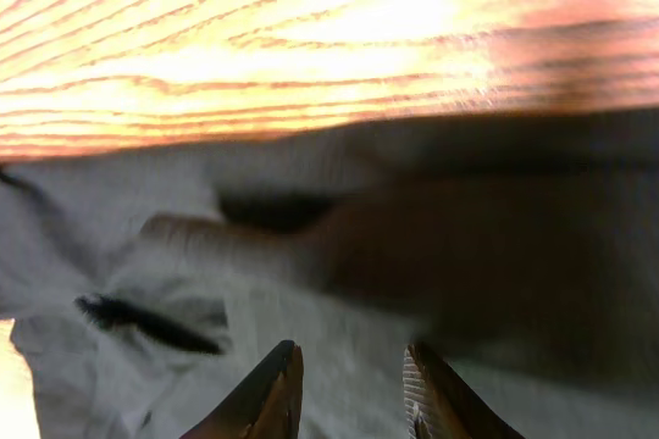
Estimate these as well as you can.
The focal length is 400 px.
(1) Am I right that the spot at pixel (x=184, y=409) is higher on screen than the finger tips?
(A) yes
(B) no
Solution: B
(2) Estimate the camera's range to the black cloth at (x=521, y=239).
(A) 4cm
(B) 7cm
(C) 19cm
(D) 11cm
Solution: D
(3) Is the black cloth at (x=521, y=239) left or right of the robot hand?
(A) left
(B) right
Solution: B
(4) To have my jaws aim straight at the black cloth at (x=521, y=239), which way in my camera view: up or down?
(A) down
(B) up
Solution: B
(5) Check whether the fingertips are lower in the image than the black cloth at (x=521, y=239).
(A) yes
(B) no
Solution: A
